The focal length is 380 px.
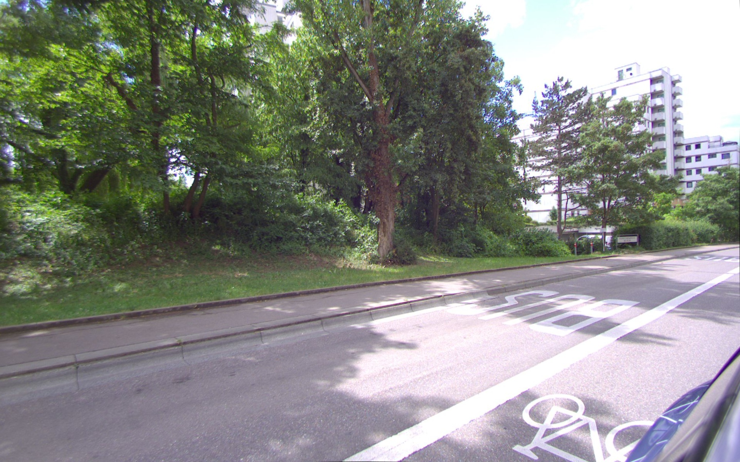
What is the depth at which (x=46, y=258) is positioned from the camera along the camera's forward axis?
31.5ft

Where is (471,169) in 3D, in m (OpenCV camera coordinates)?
(5.20, -2.69, 18.79)

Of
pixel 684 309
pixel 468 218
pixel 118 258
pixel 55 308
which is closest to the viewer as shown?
pixel 55 308

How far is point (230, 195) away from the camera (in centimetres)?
1544

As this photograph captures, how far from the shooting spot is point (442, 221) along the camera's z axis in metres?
21.4

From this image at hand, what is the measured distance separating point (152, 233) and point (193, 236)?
1.20 metres

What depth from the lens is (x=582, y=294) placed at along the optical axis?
8.69 metres

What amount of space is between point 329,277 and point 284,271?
2091 mm

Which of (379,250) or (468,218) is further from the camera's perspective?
(468,218)

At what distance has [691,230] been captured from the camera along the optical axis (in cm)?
3028

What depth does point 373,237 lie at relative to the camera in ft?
50.2

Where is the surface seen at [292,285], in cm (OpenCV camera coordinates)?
(-158, 123, 829)

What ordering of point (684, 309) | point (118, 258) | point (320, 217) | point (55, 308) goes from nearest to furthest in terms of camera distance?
1. point (55, 308)
2. point (684, 309)
3. point (118, 258)
4. point (320, 217)

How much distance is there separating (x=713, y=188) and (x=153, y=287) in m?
50.3

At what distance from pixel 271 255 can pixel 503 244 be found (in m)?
13.3

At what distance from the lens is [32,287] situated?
27.2 feet

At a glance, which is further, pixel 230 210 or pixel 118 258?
pixel 230 210

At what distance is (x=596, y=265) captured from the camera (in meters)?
14.2

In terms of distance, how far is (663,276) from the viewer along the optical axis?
12.0 metres

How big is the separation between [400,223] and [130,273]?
14175mm

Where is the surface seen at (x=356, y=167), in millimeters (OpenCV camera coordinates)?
(-305, -1985, 13380)

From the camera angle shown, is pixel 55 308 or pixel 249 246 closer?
pixel 55 308

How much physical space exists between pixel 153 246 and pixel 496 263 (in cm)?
1121
